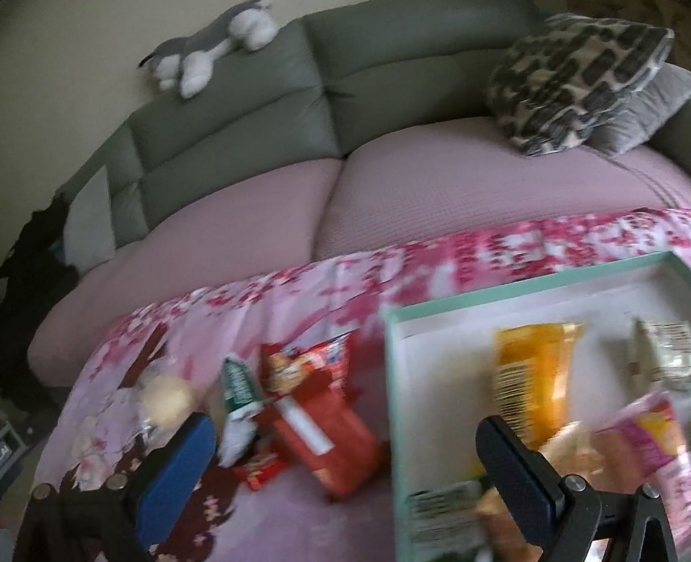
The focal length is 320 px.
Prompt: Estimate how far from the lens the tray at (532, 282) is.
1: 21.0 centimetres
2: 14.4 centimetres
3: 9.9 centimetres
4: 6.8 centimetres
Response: 1

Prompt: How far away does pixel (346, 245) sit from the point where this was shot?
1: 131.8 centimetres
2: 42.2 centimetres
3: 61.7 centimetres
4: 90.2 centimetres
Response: 2

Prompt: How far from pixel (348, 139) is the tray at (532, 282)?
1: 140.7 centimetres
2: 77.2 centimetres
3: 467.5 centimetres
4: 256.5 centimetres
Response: 2

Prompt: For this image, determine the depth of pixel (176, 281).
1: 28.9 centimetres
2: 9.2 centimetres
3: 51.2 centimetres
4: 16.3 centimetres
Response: 3

